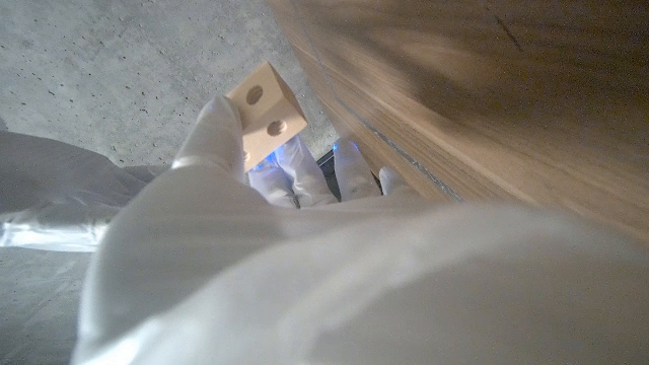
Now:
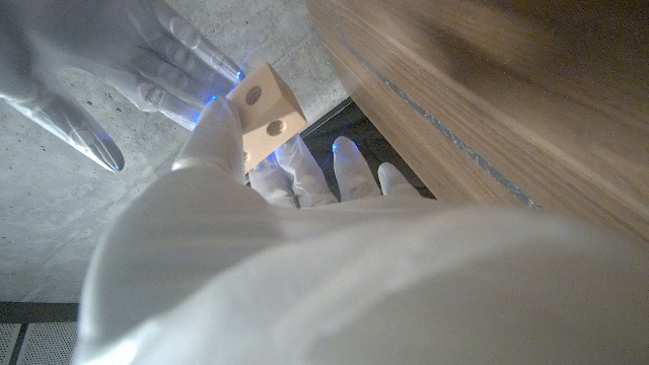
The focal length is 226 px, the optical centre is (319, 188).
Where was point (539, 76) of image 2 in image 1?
[506, 138]
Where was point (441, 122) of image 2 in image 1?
[428, 169]
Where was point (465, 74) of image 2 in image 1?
[443, 131]
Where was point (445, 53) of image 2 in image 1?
[423, 113]
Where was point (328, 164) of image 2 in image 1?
hidden
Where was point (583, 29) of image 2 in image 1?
[533, 105]
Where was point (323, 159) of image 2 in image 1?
hidden
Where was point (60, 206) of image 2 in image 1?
[51, 258]
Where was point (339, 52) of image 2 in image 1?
[331, 103]
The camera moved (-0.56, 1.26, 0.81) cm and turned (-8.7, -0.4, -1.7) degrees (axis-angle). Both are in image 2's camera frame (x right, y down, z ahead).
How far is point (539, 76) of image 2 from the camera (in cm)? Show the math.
In image 1: (506, 138)
Lens distortion: small, but non-square pixels can throw off triangulation
Depth ≈ 13.8 cm
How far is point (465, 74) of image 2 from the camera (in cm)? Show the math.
In image 1: (443, 131)
Lens distortion: small, but non-square pixels can throw off triangulation
Depth ≈ 19.5 cm
